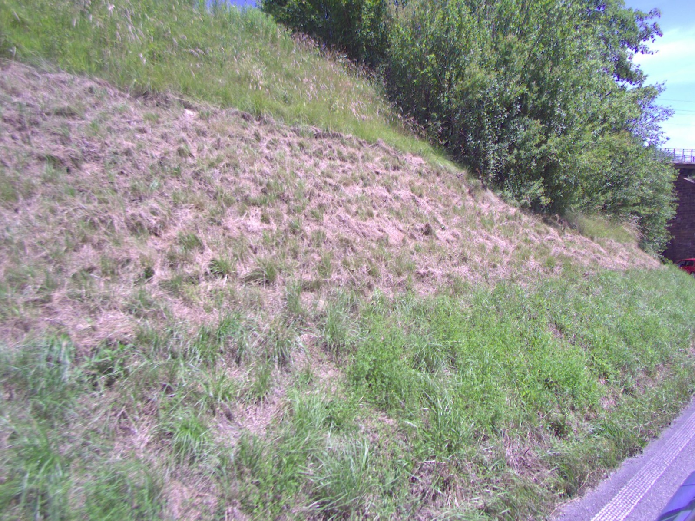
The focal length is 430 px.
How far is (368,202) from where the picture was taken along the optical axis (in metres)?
5.71

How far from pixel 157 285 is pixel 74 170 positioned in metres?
1.61

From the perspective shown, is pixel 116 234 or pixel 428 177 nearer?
pixel 116 234

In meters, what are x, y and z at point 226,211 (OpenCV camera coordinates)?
(-1.19, -0.46, 4.29)

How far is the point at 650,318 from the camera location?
5832 millimetres

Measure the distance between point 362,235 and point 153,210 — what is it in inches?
83.7

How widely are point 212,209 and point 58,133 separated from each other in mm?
1713

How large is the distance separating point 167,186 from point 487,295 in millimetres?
3393

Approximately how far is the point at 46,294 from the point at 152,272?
0.63 meters

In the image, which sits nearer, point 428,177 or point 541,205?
point 428,177

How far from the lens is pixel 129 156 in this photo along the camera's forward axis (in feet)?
14.1

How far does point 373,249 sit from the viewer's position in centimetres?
459

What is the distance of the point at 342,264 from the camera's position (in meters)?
4.17

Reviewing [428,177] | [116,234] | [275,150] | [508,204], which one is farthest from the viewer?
[508,204]

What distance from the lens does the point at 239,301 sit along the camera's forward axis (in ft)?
10.6

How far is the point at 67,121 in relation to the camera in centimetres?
441

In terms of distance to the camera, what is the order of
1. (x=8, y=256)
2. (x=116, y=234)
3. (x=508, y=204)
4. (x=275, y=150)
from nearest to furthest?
(x=8, y=256) < (x=116, y=234) < (x=275, y=150) < (x=508, y=204)

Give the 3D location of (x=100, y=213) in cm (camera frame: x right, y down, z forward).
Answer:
(-193, -36, 344)

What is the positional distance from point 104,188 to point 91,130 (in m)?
1.10

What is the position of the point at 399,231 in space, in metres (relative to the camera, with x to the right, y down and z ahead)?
(0.65, -0.35, 5.33)

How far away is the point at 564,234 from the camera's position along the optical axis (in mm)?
8622

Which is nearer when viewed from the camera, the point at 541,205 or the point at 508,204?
the point at 508,204

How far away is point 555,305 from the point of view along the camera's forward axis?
5112 mm
